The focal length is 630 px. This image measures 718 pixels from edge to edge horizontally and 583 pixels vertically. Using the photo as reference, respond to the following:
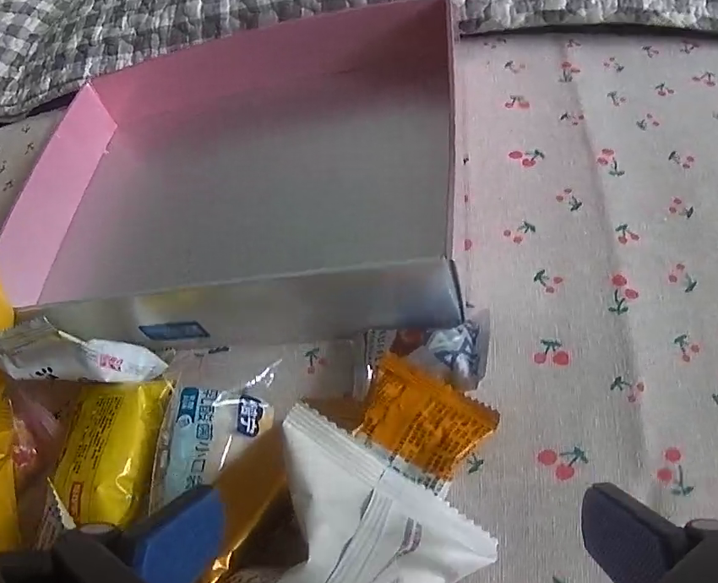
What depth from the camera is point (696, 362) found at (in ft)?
0.716

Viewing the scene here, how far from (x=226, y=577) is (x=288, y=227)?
180 mm

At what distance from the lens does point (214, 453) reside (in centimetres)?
22.2

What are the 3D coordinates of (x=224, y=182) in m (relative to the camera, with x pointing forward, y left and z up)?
(0.346, 0.076, 0.062)

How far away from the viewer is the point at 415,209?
29.5 centimetres

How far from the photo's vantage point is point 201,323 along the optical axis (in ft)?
0.852

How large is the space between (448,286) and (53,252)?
9.97 inches

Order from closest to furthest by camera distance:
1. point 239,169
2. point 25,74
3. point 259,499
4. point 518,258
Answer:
point 259,499, point 518,258, point 239,169, point 25,74

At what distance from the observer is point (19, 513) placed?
0.849 feet

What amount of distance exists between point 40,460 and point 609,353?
261 mm

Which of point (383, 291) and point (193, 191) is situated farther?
point (193, 191)

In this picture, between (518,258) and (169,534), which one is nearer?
(169,534)

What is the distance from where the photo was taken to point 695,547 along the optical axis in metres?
0.077

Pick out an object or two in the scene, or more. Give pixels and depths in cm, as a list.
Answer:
- white packet [356,516]: 17.0 cm
- orange packet [424,423]: 21.7 cm

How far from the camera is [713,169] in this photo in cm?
26.9

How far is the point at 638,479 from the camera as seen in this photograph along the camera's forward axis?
199mm

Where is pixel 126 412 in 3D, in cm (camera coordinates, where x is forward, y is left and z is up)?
(24.3, 9.6, -4.8)

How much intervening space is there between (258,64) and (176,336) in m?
0.194
